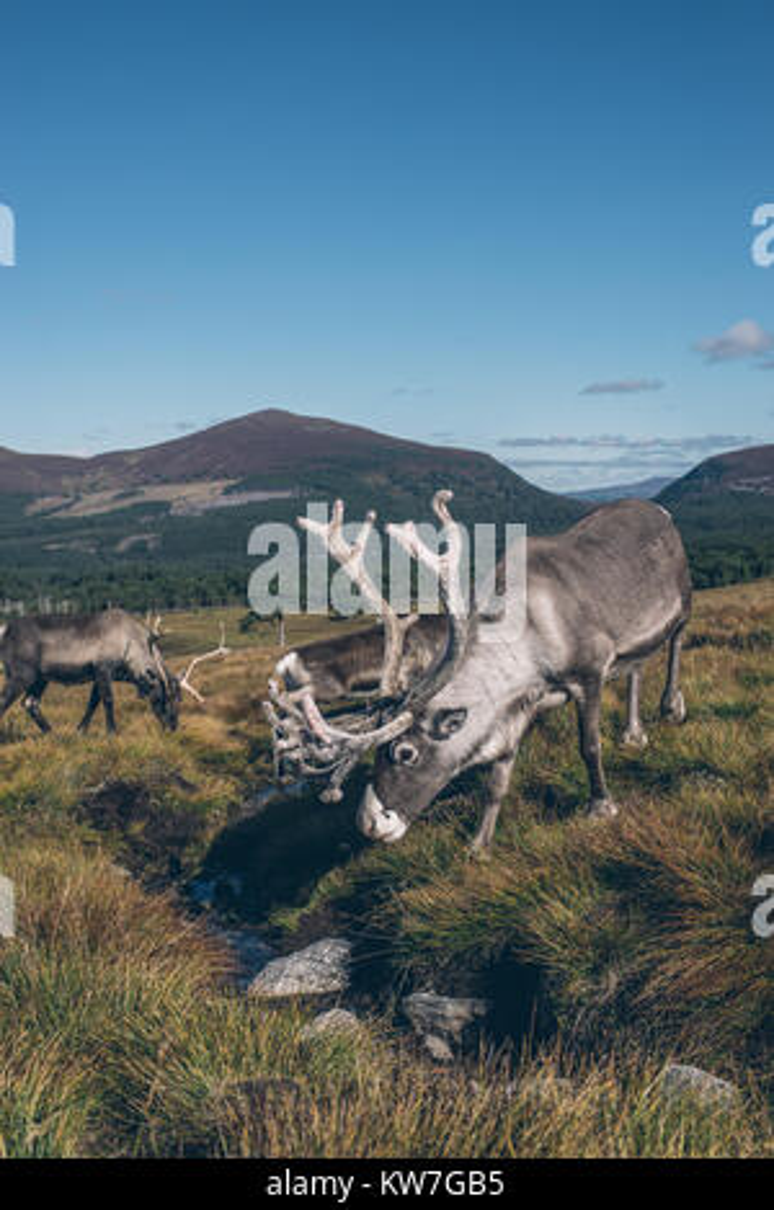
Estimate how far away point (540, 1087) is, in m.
4.109
